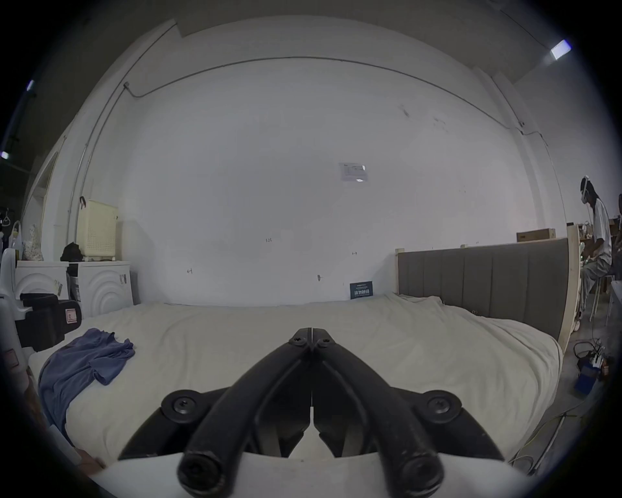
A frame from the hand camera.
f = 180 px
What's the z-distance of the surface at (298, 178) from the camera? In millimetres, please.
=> 1312 millimetres
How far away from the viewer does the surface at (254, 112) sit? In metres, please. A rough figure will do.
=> 1.30 metres
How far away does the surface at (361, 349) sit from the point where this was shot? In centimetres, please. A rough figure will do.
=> 52 centimetres
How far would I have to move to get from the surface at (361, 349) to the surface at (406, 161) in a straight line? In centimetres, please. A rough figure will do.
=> 158 centimetres
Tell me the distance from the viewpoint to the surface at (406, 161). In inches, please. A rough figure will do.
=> 55 inches
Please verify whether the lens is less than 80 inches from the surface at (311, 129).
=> yes
